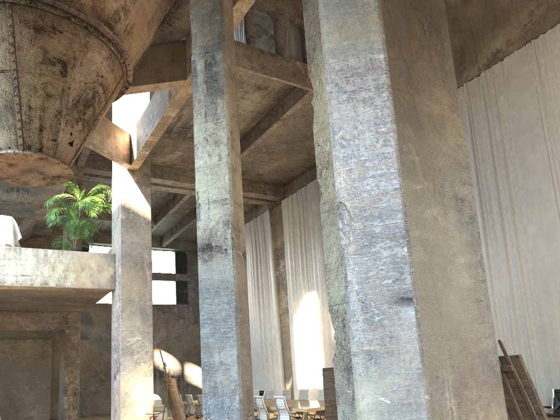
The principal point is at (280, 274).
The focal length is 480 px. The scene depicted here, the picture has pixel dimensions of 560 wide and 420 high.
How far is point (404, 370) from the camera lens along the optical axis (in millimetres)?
2154

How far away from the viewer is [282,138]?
16504mm

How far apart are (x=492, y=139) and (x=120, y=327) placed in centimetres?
985

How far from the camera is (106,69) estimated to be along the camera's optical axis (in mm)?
4904

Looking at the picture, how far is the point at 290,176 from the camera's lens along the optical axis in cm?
1981

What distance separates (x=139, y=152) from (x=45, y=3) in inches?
185

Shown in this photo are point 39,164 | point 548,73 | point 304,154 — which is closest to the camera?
point 39,164

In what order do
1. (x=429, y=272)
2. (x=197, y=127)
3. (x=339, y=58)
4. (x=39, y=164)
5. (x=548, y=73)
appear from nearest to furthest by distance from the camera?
(x=339, y=58)
(x=429, y=272)
(x=197, y=127)
(x=39, y=164)
(x=548, y=73)

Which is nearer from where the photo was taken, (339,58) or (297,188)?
(339,58)

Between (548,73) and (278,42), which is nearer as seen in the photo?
(548,73)

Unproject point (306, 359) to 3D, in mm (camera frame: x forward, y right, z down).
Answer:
(18335, 1012, 3206)

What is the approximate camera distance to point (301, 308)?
18919mm

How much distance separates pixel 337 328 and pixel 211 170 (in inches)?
66.6

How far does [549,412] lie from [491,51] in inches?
350

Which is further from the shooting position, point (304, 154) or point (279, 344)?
point (279, 344)

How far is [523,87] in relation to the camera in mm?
11320

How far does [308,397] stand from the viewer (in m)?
12.6

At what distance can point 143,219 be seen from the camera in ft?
31.4

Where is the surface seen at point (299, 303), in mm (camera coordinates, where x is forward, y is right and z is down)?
(18997, 767, 1138)

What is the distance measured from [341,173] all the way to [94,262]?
7935 millimetres

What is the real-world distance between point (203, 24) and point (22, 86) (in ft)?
5.70

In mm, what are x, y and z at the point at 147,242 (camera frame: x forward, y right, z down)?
(9524, -2617, -643)

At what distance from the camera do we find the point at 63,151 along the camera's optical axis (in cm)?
475
